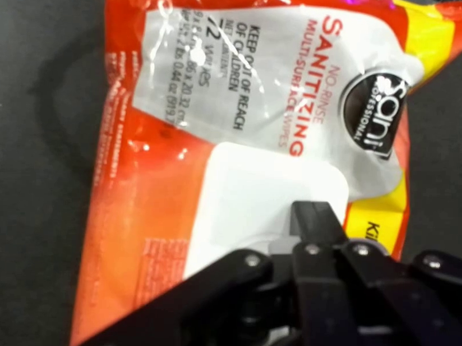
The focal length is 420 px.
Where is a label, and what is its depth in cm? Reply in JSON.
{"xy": [258, 79], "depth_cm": 15.6}
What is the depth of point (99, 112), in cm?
18.8
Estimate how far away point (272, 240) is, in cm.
16.3
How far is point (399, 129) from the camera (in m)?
0.16
